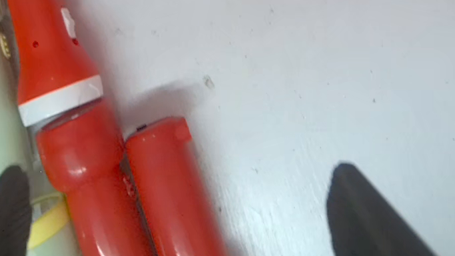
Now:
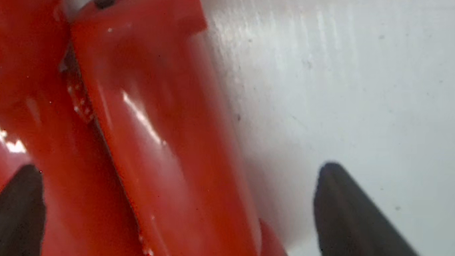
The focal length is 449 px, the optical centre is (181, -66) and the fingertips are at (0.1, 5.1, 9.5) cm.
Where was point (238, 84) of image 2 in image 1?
[217, 186]
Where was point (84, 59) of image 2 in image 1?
[131, 159]
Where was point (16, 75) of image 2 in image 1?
[98, 164]
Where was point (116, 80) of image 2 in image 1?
[147, 169]
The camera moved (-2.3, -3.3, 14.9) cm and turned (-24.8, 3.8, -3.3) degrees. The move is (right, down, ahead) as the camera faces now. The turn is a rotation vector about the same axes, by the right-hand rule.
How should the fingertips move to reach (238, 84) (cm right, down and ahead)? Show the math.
Same point in image 1: (217, 186)
Lens distortion: small, but non-square pixels can throw off triangulation
Depth by eye ≈ 15.5 cm
Right of the camera ≈ 2.0 cm
Down from the camera ≈ 4.8 cm
Offset = (right, down, depth) − fingertips = (2.0, 4.8, 15.5) − (0.1, 5.1, 9.5) = (1.9, -0.3, 6.0) cm
Between the fingers? no
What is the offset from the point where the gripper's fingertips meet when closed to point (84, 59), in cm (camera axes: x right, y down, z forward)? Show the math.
Same point in image 1: (131, 159)
Lens distortion: small, but non-square pixels can throw off triangulation
Depth by eye ≈ 12.2 cm
Right of the camera ≈ -2.6 cm
Down from the camera ≈ 3.2 cm
Offset = (right, down, depth) − fingertips = (-2.6, 3.2, 12.2) − (0.1, 5.1, 9.5) = (-2.7, -1.9, 2.7) cm
Between the fingers? no
